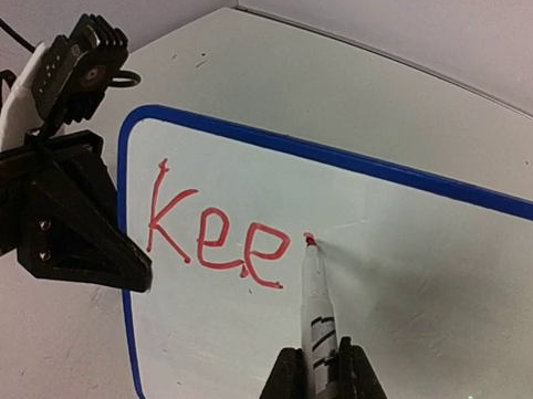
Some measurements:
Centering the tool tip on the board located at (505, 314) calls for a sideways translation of 6.9 cm to the right.
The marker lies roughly 0.7 cm from the fingertips.
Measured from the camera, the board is 12.8 cm away.
